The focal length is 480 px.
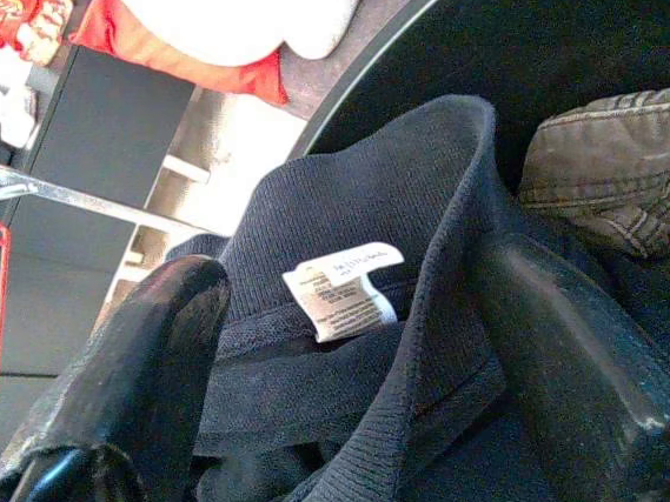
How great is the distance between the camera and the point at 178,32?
671 millimetres

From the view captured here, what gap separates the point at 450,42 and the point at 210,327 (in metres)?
0.15

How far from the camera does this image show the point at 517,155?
24.1 cm

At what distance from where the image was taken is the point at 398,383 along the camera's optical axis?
0.310ft

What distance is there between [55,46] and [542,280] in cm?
136.6

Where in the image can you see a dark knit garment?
(355, 207)

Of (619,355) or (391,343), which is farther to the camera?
(391,343)

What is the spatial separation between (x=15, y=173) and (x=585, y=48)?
63.2 centimetres

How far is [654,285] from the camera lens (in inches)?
5.80

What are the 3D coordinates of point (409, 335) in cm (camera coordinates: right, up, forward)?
(1.5, -1.7, 9.7)

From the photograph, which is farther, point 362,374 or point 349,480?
point 362,374

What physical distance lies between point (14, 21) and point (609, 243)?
52.66 inches

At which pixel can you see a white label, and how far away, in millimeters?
(342, 290), 139 millimeters

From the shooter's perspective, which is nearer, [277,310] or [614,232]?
[277,310]

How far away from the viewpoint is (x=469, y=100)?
0.14m

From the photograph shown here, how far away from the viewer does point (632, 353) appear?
0.06 metres

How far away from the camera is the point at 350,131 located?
0.638 feet

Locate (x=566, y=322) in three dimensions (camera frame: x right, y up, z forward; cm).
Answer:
(3.4, -1.1, 7.0)

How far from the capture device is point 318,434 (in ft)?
0.44
